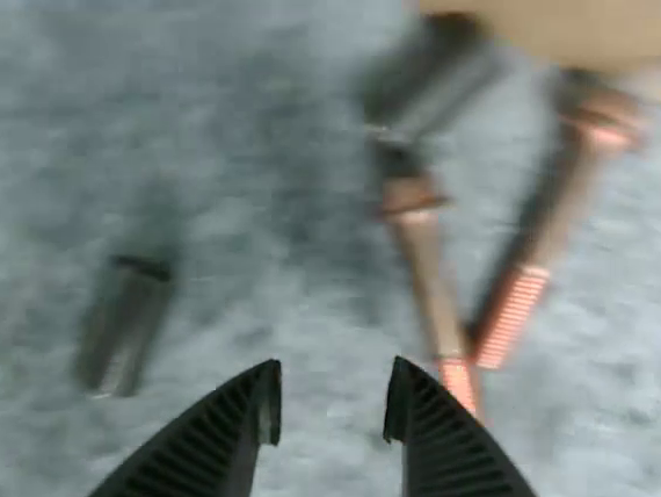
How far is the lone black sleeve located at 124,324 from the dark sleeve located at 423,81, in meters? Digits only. 0.095
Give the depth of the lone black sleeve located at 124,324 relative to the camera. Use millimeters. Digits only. 133
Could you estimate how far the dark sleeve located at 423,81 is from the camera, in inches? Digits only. 4.9
